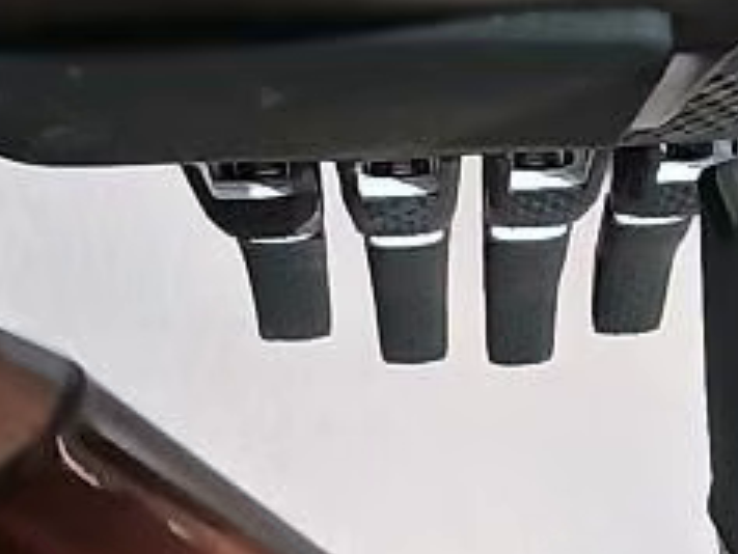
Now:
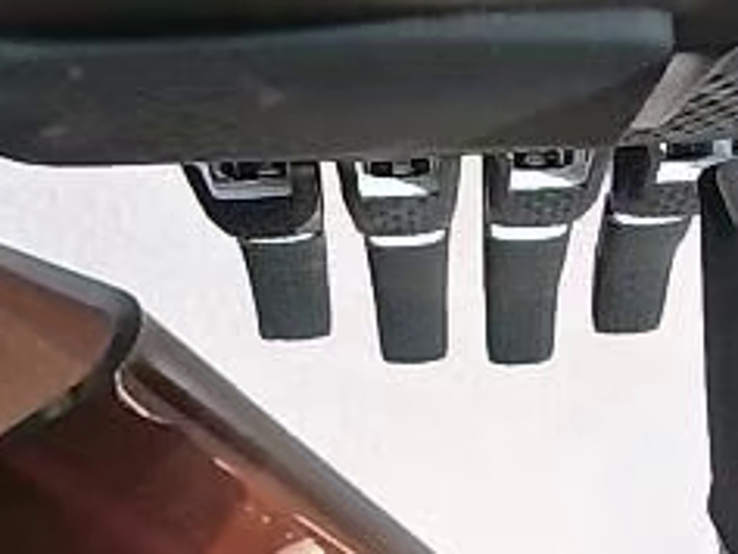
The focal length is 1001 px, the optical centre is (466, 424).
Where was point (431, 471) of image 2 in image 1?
[413, 510]
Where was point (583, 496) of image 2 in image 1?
[571, 531]
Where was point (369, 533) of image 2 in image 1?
out of view
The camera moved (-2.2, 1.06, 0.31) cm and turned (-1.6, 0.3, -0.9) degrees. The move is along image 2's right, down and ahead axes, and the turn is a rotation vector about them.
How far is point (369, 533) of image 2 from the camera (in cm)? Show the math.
Same point in image 1: out of view, so can't triangulate
Estimated depth ~ 40.4 cm
